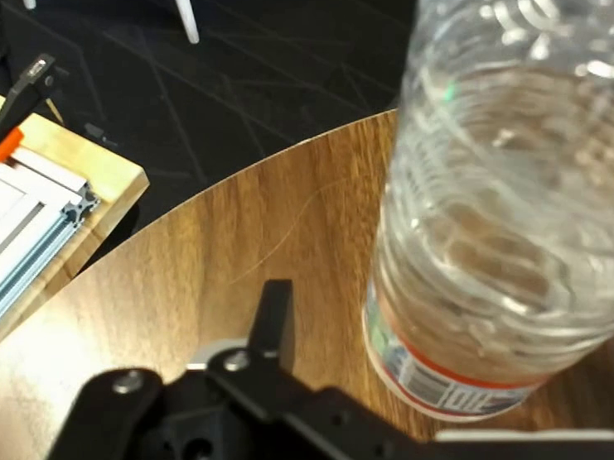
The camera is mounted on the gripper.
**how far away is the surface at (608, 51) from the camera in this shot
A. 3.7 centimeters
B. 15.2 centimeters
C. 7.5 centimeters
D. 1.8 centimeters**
C

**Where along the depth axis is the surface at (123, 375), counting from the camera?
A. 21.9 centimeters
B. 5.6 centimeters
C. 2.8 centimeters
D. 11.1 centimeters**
D

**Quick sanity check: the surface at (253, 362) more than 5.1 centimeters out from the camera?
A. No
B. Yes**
B

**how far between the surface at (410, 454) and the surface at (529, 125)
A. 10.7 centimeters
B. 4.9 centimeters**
B

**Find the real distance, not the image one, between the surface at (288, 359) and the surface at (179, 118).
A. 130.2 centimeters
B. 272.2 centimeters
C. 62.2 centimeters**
A

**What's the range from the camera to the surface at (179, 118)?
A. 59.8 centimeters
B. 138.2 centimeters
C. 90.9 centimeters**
B

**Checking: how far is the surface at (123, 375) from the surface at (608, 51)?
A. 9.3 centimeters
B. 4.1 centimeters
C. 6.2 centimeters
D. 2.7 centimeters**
A

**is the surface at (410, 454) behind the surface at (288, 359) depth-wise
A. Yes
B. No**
B

